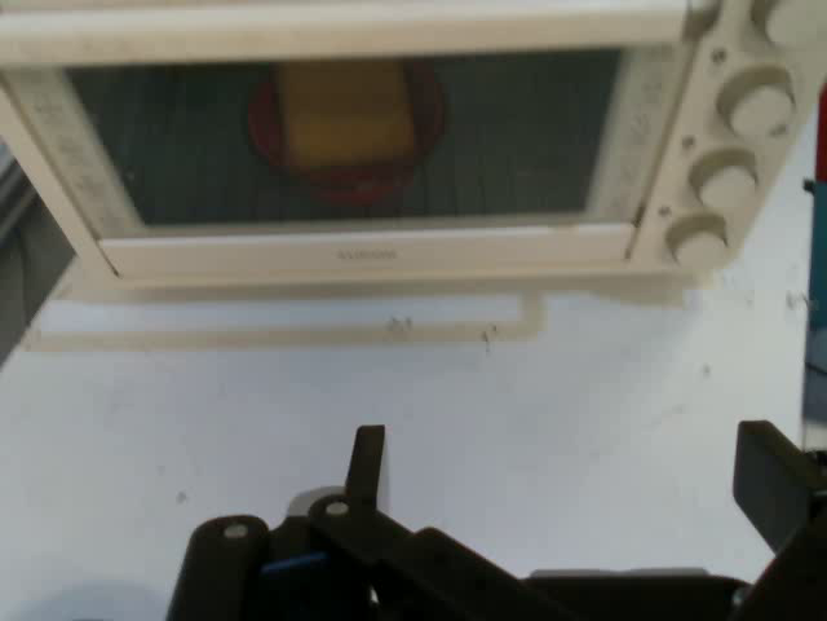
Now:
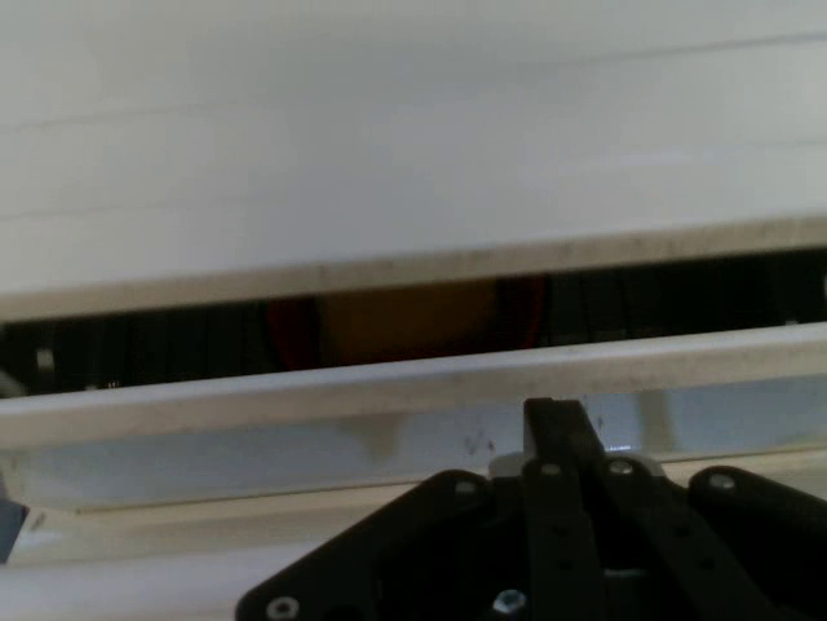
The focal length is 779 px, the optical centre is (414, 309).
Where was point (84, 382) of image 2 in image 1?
[115, 155]
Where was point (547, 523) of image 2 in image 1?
on the gripper
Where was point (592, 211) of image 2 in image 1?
out of view
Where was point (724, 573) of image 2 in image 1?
on the gripper
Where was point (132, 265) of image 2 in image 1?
out of view
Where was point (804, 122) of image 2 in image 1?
out of view
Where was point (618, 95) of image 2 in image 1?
out of view
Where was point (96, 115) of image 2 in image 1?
out of view
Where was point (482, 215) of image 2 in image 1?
out of view
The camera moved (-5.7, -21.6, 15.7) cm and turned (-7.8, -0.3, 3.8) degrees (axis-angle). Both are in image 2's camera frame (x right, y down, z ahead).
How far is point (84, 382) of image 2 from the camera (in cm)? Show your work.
Match in image 1: (115, 155)
Lens distortion: small
Without the rotation = (115, 155) rotated by (7.8, 0.3, -3.8) degrees = (96, 63)
Disparity in y = 63 − 382 = -319 px
Pixels from centre = 63 − 309 = -246 px
Depth = (focal length × move down − pixels from centre × move ahead) ÷ disparity = (779 × (-21.6) − (-246) × 15.7) ÷ (-319) = (-16826.4 − (-3862.2)) ÷ (-319) = -12964.2 ÷ (-319) = 40.6 cm
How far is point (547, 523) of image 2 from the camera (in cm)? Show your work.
Match in image 1: it moves with the camera, so can't triangulate
Depth by eye ≈ 11.5 cm
